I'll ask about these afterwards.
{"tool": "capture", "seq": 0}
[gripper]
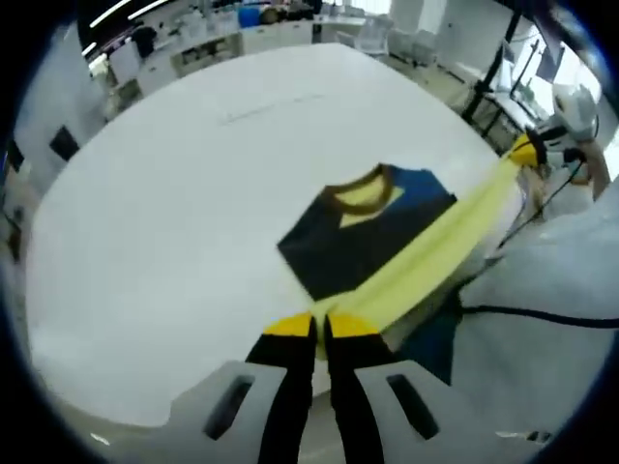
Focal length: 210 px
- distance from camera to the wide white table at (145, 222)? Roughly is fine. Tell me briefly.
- Close to 295 millimeters.
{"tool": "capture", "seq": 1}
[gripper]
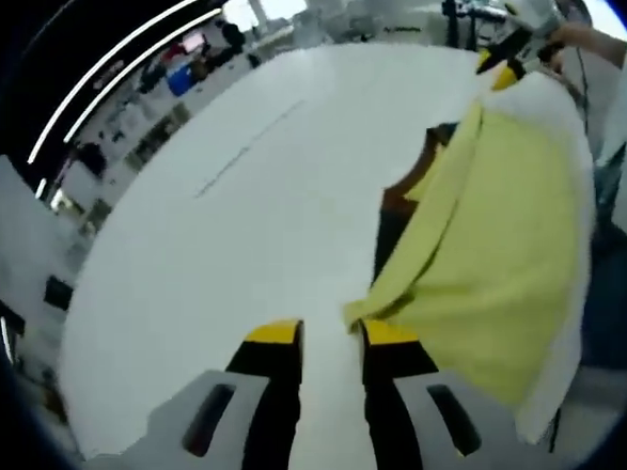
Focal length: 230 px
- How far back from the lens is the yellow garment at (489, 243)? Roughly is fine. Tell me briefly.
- Around 160 millimeters.
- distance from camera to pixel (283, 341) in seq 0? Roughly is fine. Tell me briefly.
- About 83 millimeters from the camera.
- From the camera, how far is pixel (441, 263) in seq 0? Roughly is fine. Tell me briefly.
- Roughly 140 millimeters.
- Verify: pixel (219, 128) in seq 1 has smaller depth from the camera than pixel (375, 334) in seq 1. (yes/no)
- No.
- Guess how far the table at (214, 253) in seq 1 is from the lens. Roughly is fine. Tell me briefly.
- 283 millimeters, roughly.
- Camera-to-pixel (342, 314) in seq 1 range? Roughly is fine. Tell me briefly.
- Its depth is about 186 millimeters.
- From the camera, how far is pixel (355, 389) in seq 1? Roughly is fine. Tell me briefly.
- Depth: 150 millimeters.
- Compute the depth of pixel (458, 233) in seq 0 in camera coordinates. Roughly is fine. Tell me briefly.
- About 153 millimeters.
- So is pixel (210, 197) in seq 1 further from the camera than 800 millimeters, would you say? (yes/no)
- No.
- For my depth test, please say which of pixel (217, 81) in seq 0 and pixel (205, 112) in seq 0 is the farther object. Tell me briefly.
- Pixel (217, 81) in seq 0 is farther.
